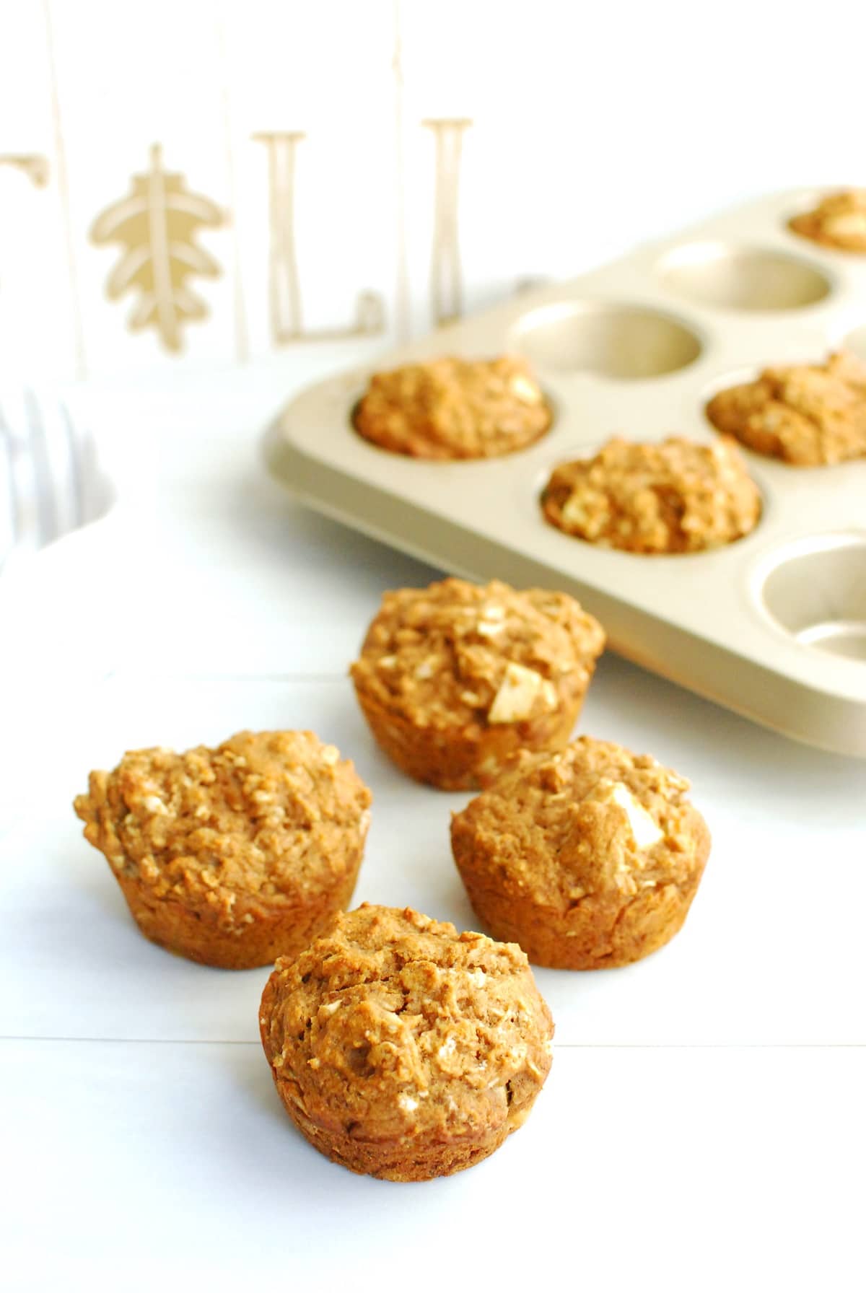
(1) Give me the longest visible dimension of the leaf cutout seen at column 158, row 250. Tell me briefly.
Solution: About 93 mm, I think.
